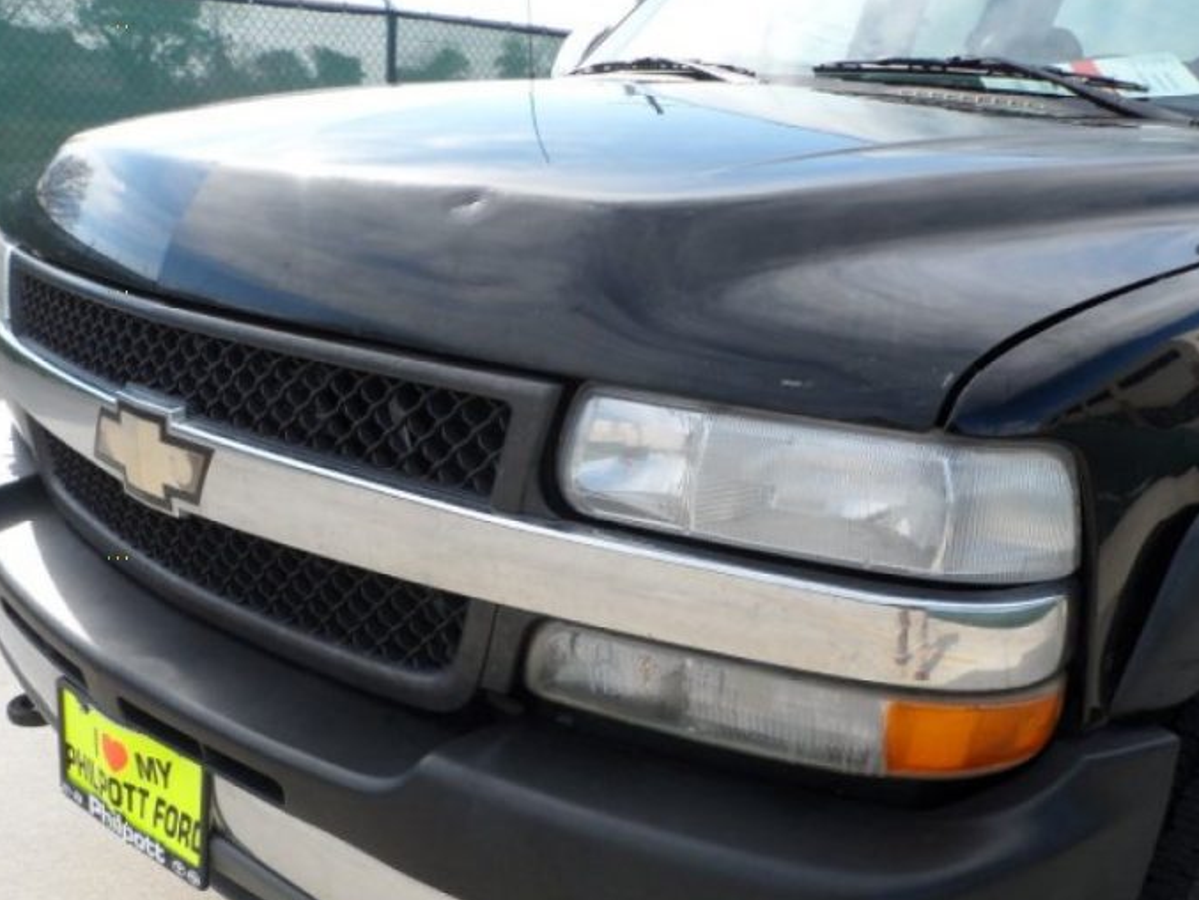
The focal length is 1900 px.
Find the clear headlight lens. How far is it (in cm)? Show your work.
Location: (789, 707)
Opposite edges: (528, 665), (1044, 744)
Size in the image = √((1044 − 528)² + (744 − 665)²) = 522 px
Actual size ≈ 48.5 cm
Distance from the camera = focal length × actual size / size in the image = 1900 × 48.5 / 522 = 176.5 cm
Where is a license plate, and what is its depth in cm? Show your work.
Location: (135, 789)
Opposite edges: (57, 706), (208, 881)
Size in the image = √((208 − 57)² + (881 − 706)²) = 231 px
Actual size ≈ 26.5 cm
Distance from the camera = focal length × actual size / size in the image = 1900 × 26.5 / 231 = 218.0 cm
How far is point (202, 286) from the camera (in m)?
2.073
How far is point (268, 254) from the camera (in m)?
2.014
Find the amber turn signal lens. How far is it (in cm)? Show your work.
Location: (967, 734)
Opposite edges: (882, 748), (1058, 720)
Size in the image = √((1058 − 882)² + (748 − 720)²) = 178 px
Actual size ≈ 16.3 cm
Distance from the camera = focal length × actual size / size in the image = 1900 × 16.3 / 178 = 174.0 cm
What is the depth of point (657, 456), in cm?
176.5
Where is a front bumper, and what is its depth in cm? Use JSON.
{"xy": [608, 865], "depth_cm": 174.1}
